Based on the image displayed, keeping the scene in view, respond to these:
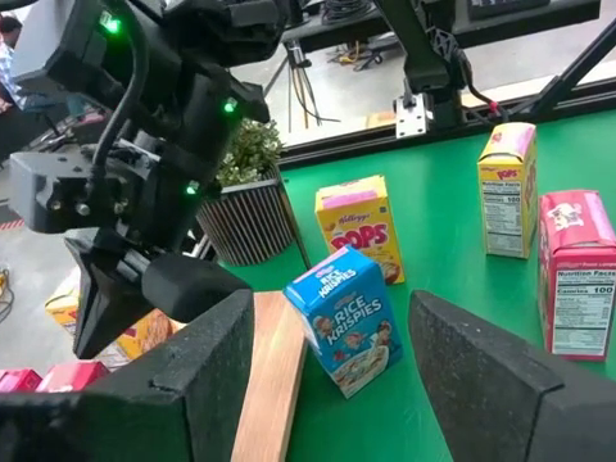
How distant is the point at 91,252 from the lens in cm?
26.4

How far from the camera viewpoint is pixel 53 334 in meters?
2.032

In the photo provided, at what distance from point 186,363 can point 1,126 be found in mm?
6095

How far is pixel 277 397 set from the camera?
1.145ft

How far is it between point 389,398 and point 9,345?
2.381 meters

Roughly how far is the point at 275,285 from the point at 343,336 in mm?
204

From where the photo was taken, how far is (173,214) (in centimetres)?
26.2

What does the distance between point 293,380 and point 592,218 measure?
262 millimetres

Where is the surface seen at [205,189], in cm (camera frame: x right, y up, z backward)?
(-6.9, 2.8, -27.6)

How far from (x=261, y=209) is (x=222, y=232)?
0.209ft

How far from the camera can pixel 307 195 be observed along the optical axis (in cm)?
68.6

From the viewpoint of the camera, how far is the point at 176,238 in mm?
269

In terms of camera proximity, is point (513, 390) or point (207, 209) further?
point (207, 209)

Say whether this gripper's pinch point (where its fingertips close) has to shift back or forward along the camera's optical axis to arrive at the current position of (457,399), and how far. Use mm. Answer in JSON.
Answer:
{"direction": "back", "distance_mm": 27}

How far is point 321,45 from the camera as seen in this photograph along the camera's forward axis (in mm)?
1108

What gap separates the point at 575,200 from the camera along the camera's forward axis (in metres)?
0.317

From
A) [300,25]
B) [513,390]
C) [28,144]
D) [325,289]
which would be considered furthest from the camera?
[28,144]

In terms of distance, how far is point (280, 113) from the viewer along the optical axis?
3.186 meters

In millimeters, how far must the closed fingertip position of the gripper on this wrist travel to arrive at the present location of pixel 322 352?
242

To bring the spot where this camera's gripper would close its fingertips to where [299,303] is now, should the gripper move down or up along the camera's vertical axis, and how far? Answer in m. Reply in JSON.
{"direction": "down", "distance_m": 0.036}

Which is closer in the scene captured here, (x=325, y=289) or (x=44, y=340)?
(x=325, y=289)

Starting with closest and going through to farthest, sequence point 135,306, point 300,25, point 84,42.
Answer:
point 84,42 < point 135,306 < point 300,25

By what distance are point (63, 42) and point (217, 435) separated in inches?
7.65

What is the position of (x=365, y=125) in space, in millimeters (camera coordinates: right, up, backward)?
(110, 206, -815)

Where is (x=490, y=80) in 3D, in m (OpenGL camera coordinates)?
(1.133, 0.937, -2.614)

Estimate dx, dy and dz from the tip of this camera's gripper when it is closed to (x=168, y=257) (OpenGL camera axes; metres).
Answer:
(-0.085, 0.005, -0.122)

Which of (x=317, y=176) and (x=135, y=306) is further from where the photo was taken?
(x=317, y=176)
